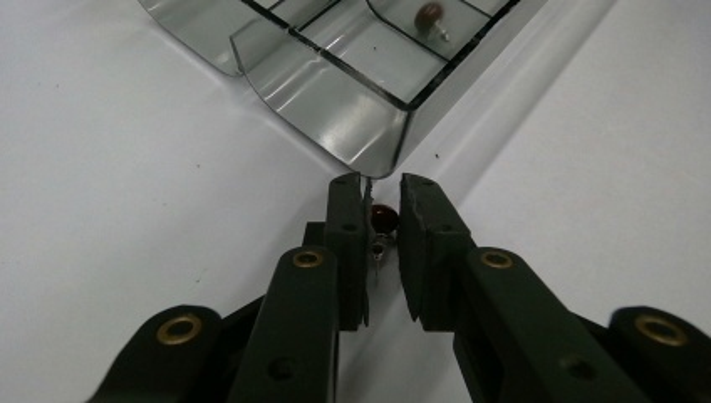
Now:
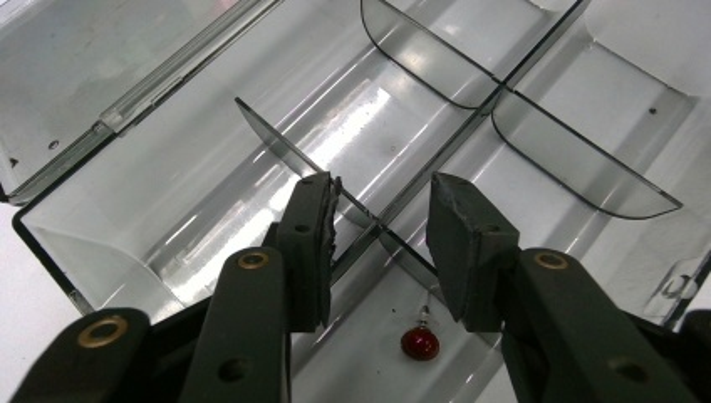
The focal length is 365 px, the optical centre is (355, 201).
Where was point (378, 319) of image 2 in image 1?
[362, 54]
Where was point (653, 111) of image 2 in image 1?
out of view
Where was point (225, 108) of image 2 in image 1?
out of view
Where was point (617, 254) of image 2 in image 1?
[547, 20]
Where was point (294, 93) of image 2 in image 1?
out of view
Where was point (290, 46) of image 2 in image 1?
out of view
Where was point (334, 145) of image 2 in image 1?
out of view
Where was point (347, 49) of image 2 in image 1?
out of view
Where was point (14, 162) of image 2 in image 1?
out of view
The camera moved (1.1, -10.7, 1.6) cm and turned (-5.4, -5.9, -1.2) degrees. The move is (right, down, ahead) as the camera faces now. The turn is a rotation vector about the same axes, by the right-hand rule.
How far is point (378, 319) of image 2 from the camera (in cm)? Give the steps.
Same point in image 1: (362, 54)
Lens distortion: small
With the camera's turn undone = (362, 54) rotated by (5.4, 5.9, 1.2) degrees = (405, 12)
Shift in y = 12 - 319 = -307 px
Pixels from centre = 12 - 201 = -189 px
Depth = (focal length × move down - pixels from centre × move ahead) / shift = (365 × (-10.7) - (-189) × 1.6) / (-307) = (-3905.5 - (-302.4)) / (-307) = -3603.1 / (-307) = 11.7 cm
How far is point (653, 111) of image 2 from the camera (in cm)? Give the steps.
Same point in image 1: out of view, so can't triangulate
Depth ≈ 13.6 cm
